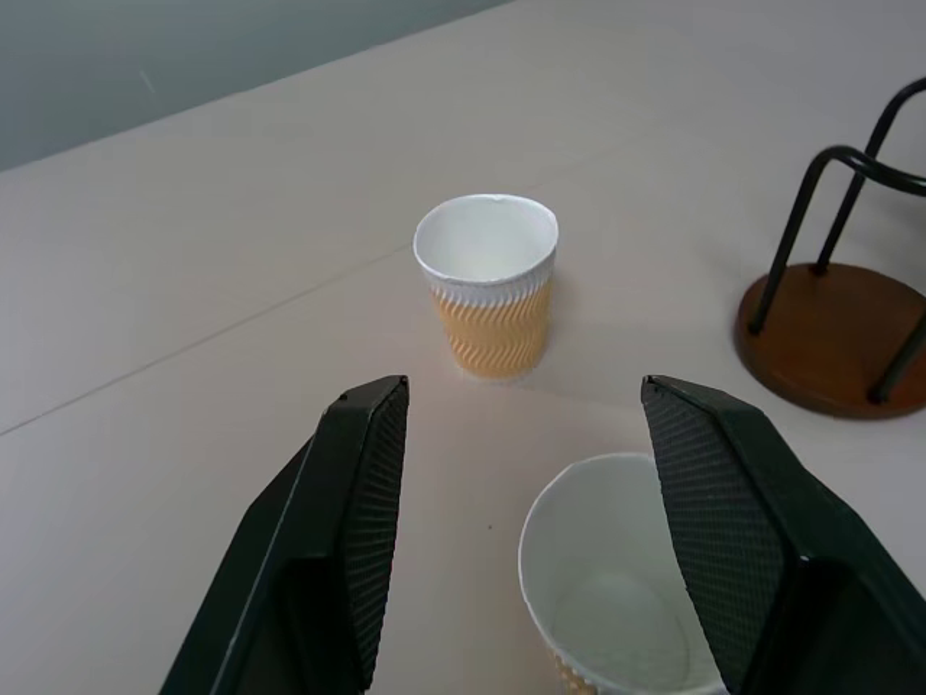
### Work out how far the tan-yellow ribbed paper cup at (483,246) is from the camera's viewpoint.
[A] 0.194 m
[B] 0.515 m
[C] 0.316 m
[C]

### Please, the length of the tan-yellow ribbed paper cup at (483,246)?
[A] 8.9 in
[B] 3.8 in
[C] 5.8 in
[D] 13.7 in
[B]

